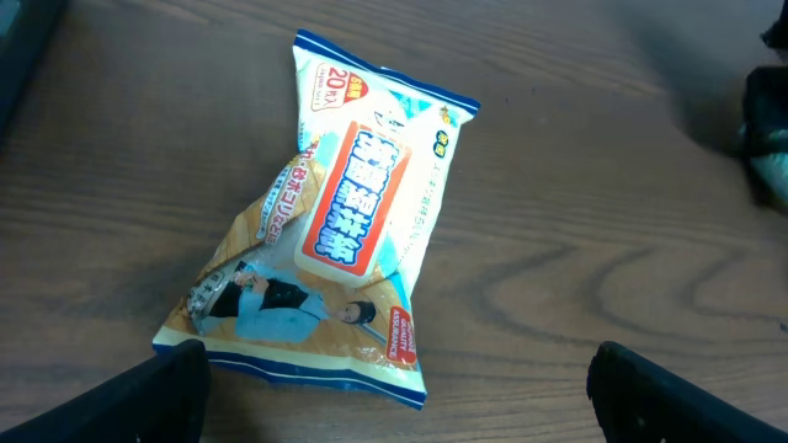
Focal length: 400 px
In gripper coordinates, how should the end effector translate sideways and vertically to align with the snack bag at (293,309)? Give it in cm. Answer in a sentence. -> The gripper should go 5.2 centimeters left and 5.7 centimeters down.
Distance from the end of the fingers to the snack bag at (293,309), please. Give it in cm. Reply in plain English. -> Distance from the fingertips to the snack bag at (293,309): 12.0 centimeters.
